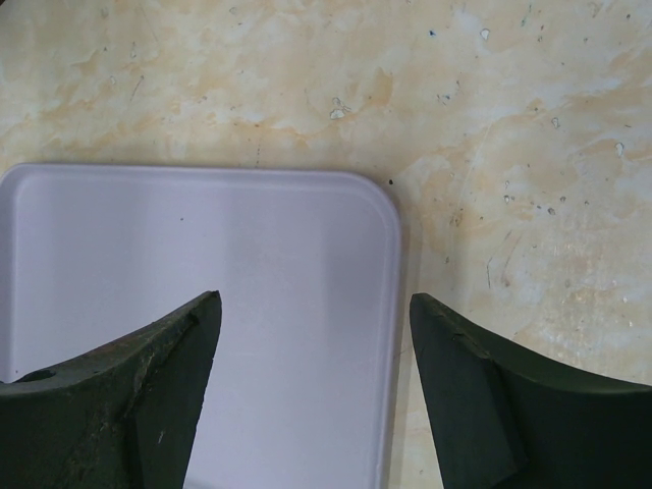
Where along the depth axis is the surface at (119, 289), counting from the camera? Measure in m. around 0.277 m
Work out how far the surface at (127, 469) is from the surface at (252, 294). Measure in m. around 0.165 m
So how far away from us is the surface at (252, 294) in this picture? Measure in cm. around 24.3 cm
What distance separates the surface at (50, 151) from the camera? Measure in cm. around 29.6 cm
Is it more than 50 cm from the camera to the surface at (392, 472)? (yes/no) no
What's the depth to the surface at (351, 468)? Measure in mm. around 227 mm
